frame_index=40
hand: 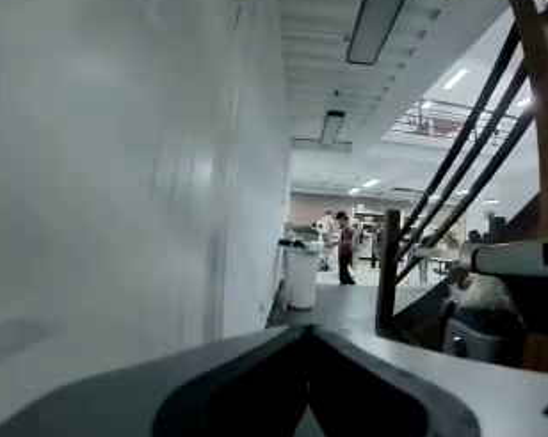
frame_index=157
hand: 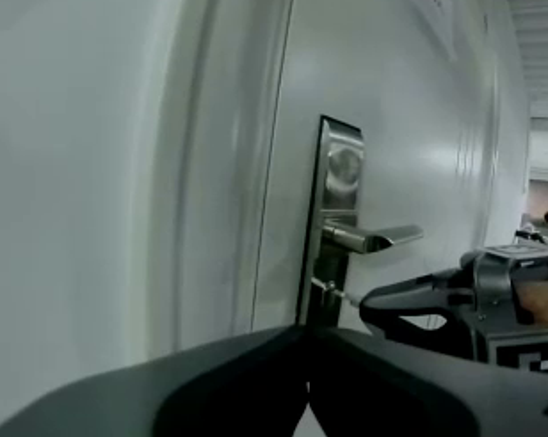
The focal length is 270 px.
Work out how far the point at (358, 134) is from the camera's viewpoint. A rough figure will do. Approximately 12 inches
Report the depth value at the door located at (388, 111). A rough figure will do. Approximately 14 inches
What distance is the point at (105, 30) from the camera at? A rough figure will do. Approximately 5 inches
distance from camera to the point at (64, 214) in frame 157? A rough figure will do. Approximately 5 inches
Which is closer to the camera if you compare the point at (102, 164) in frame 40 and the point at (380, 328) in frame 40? The point at (102, 164) in frame 40
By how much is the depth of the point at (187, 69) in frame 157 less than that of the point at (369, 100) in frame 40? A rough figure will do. 102 inches
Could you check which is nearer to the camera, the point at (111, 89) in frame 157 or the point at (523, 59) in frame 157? The point at (111, 89) in frame 157
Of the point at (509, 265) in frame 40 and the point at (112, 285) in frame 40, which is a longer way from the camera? The point at (112, 285) in frame 40
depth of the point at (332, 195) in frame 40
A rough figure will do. Approximately 243 inches
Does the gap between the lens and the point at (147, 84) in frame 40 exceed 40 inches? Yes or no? No
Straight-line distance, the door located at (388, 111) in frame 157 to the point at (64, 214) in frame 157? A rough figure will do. Approximately 15 inches
